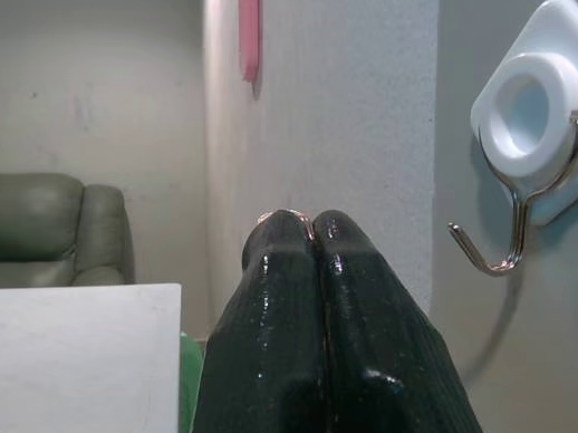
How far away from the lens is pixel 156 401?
0.542m

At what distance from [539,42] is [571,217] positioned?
0.139 feet

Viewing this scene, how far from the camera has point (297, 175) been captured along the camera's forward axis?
383 mm

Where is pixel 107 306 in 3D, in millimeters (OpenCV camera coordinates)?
(-354, 176, 872)

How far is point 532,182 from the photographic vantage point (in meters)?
0.105

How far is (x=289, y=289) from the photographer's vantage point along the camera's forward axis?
0.067 m

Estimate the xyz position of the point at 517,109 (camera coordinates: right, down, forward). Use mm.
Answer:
(57, -27, 112)

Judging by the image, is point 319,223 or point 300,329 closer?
point 300,329

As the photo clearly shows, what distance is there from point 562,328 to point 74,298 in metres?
0.962

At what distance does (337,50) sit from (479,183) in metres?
0.169

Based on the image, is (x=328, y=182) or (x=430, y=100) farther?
(x=328, y=182)

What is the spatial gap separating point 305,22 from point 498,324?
29.2 cm

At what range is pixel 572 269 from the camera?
100 mm

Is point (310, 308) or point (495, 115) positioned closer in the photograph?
point (310, 308)

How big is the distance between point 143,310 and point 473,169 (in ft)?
2.662

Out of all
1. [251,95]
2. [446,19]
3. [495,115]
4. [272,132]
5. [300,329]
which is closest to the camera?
[300,329]

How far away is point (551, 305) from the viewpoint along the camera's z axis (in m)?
0.106

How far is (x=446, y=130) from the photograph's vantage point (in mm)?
154

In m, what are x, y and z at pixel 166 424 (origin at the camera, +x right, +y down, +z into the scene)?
(-0.135, 0.230, 0.497)

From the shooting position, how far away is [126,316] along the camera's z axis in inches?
32.61

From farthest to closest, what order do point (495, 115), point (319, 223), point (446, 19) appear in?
point (446, 19) > point (495, 115) > point (319, 223)

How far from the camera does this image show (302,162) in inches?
14.40

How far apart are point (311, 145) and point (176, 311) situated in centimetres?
59.9
